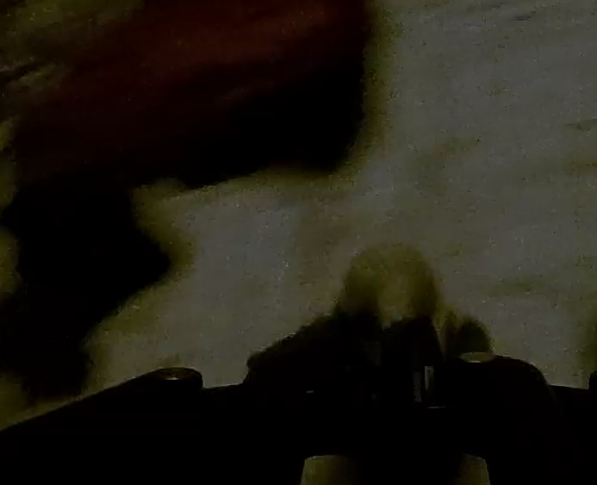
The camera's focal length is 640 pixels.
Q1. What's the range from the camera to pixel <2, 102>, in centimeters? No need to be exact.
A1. 57 cm

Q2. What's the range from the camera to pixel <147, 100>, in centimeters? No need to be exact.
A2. 59 cm

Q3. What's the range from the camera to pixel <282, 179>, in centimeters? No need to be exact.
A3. 61 cm

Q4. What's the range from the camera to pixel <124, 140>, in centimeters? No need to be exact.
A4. 60 cm

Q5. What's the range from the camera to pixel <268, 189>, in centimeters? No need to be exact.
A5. 59 cm

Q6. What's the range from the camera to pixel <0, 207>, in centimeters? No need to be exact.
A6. 45 cm

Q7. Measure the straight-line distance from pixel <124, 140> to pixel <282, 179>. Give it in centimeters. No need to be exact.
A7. 16 cm

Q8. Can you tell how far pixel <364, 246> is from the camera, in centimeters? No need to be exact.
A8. 48 cm

